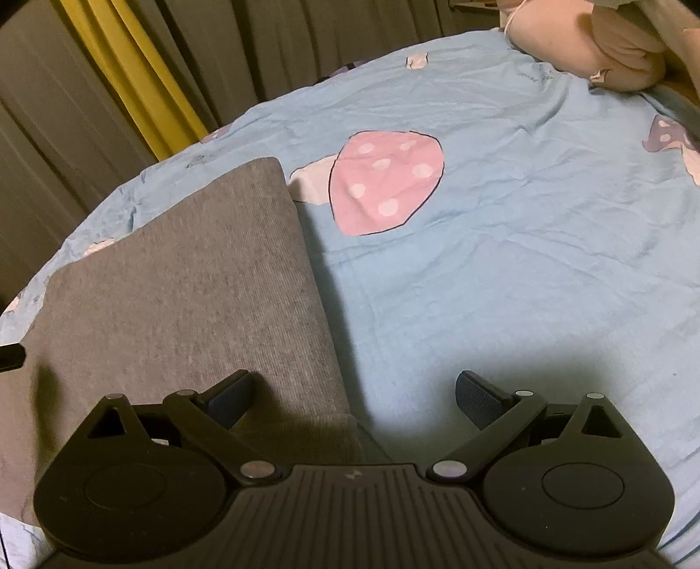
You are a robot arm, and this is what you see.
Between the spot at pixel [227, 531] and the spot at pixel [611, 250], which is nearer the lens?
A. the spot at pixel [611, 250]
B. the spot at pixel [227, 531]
B. the spot at pixel [227, 531]

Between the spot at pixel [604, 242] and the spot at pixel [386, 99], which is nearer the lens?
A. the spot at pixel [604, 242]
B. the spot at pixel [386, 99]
A. the spot at pixel [604, 242]

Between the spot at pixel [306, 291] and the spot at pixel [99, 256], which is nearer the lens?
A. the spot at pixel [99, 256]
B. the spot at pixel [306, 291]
B. the spot at pixel [306, 291]

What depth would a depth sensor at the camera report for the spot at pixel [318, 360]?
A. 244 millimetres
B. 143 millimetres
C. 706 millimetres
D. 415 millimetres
B. 143 millimetres

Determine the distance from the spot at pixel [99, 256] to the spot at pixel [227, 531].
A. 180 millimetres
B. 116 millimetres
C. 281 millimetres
C. 281 millimetres

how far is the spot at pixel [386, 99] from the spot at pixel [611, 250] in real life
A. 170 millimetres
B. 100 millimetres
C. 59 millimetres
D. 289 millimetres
D. 289 millimetres

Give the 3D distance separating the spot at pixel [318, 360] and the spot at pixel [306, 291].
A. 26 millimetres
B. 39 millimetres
B. 39 millimetres

